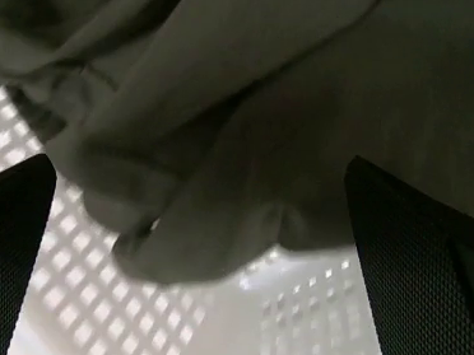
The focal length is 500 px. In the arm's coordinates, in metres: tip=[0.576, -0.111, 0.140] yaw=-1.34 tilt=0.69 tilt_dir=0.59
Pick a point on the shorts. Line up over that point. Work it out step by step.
Shorts: at (296, 23)
Where the gripper would land: (225, 134)
Offset right in the image ~ 0.024 m
Offset up in the image ~ 0.040 m
Image right, in the arm's axes = (cos(yaw), sin(yaw)) = (cos(-1.34), sin(-1.34)) = (0.229, -0.973)
Image up, in the arm's axes = (-sin(yaw), cos(yaw)) = (0.973, 0.229)
Move = offset right * image right + offset up * image up = 0.024 * (0.229, -0.973) + 0.040 * (0.973, 0.229) = (0.044, -0.014) m
Target = tip + move = (0.576, -0.111) + (0.044, -0.014) = (0.620, -0.125) m
Distance to move = sqrt(0.044**2 + (-0.014)**2) = 0.046 m
Already lined up (within 0.02 m)? 0.046 >= 0.02, so no
